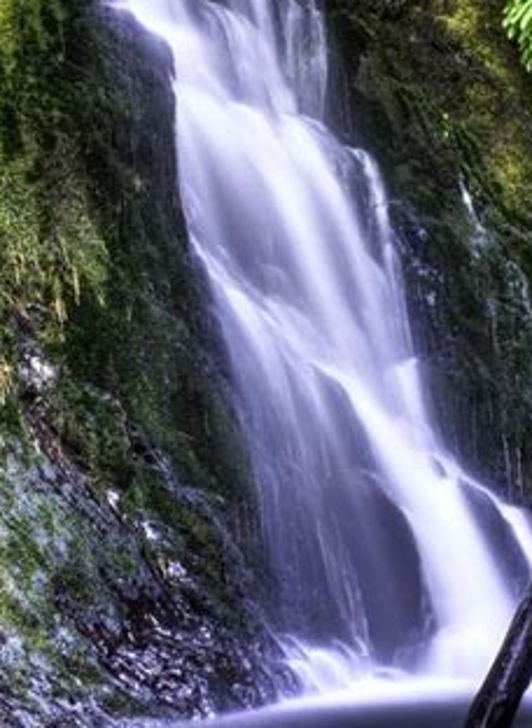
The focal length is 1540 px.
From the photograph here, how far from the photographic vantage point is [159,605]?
640 cm

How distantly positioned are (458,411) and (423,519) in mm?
892

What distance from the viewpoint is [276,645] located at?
6765 millimetres

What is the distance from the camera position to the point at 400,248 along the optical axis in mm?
8691

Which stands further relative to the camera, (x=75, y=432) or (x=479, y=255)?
(x=479, y=255)

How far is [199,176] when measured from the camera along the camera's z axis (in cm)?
816

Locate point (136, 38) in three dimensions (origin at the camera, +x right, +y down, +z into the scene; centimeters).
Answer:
(-67, -169, 792)

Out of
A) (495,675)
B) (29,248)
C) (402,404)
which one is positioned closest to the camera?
(495,675)

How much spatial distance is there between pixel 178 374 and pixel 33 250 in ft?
2.82

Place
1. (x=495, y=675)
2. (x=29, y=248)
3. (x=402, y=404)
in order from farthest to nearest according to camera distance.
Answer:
1. (x=402, y=404)
2. (x=29, y=248)
3. (x=495, y=675)

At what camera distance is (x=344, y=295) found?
840 cm

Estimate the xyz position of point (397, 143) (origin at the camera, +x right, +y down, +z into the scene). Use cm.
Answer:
(79, -132, 912)

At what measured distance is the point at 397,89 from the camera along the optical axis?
30.6 ft

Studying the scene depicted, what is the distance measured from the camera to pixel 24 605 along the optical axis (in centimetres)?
606

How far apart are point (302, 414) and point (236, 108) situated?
209 cm

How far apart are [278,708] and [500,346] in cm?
294

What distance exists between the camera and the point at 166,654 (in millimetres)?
6352

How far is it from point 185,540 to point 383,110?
3.61 m

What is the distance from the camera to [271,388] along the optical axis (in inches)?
296

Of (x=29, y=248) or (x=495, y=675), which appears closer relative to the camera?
(x=495, y=675)

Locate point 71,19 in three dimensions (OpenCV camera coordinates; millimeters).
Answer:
(-985, -1735, 7694)

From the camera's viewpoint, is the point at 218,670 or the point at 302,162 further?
the point at 302,162

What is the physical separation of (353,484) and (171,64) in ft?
8.03
